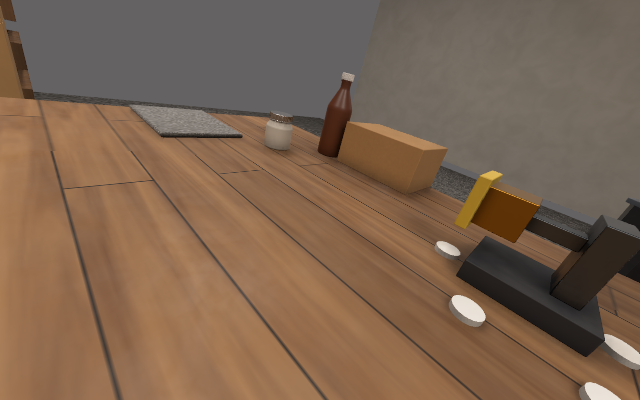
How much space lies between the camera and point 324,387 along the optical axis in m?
0.184

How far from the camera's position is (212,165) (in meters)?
0.488

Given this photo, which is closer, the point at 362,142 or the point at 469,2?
the point at 362,142

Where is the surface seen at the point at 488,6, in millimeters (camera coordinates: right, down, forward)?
(3193, -3667, 4810)

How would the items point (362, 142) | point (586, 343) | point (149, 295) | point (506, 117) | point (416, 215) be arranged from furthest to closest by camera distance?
1. point (506, 117)
2. point (362, 142)
3. point (416, 215)
4. point (586, 343)
5. point (149, 295)

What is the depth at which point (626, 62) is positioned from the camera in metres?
3.815

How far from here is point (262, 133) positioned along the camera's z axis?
2.599ft

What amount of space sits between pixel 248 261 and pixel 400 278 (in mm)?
185

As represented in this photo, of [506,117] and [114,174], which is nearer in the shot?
[114,174]

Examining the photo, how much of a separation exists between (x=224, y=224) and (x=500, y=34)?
646.0 centimetres

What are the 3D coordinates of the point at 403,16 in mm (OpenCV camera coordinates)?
(1937, -4258, 5890)

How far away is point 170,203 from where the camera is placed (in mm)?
344

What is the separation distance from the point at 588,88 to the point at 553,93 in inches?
16.52

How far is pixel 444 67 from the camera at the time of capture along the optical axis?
548.6 cm

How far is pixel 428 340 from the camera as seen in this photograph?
0.242 meters

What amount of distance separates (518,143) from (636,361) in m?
5.862

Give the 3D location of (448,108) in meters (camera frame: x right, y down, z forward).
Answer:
(2.817, -2.006, 5.564)

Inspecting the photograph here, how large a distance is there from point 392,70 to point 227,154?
680.5 cm

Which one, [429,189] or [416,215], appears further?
[429,189]

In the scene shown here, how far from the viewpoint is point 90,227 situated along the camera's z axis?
271 millimetres

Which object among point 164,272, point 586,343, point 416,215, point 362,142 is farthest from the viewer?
point 362,142

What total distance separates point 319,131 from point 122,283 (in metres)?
5.503

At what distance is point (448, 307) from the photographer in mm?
289
